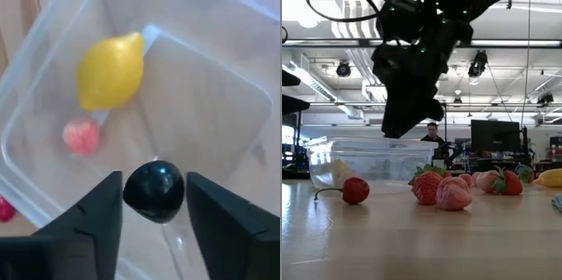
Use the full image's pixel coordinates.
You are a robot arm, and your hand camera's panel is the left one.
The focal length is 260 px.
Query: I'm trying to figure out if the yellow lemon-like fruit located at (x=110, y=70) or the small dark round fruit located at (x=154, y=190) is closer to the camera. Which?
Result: small dark round fruit
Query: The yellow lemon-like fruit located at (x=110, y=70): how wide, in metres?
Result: 0.048
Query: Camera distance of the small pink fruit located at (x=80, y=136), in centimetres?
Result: 20.5
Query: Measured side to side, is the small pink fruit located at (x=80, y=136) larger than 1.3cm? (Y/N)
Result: Y.
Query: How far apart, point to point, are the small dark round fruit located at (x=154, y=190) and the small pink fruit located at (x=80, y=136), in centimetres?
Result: 10.3
